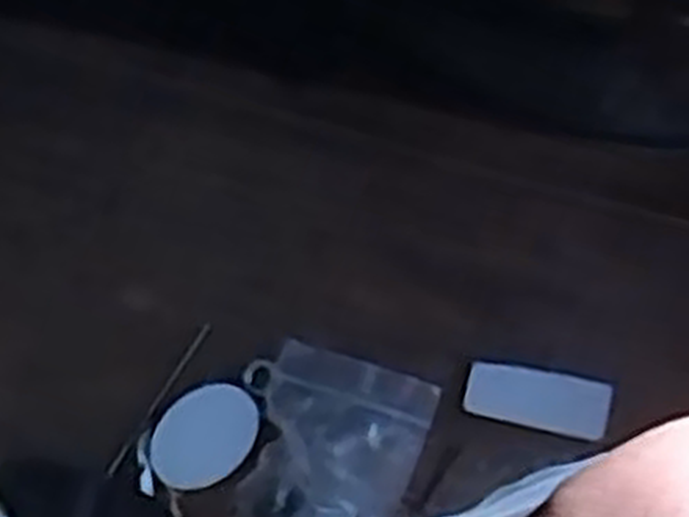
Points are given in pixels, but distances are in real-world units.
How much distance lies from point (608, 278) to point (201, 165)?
4.38 inches

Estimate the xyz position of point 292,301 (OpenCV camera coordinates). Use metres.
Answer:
(-0.014, 0.011, 0.308)

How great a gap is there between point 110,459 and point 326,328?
6.4 cm

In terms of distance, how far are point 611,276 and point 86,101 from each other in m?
0.15

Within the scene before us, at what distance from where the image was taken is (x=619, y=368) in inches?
11.63

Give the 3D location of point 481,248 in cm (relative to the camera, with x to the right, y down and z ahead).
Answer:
(3.5, -0.3, 30.4)

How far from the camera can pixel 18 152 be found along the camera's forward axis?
12.71 inches

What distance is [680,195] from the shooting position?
30.3 centimetres

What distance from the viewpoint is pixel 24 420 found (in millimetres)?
308

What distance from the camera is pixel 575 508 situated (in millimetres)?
198

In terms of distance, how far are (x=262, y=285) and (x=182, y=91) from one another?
58 mm

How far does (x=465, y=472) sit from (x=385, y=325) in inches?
1.66

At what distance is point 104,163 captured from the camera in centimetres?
32.1

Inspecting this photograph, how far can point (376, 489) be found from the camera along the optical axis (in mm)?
287

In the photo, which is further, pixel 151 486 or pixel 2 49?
pixel 2 49

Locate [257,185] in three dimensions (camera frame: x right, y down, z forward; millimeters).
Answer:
(-23, -19, 315)

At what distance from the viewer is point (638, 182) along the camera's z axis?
0.31m

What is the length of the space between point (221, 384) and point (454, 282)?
0.211 ft

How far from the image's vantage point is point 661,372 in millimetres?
295
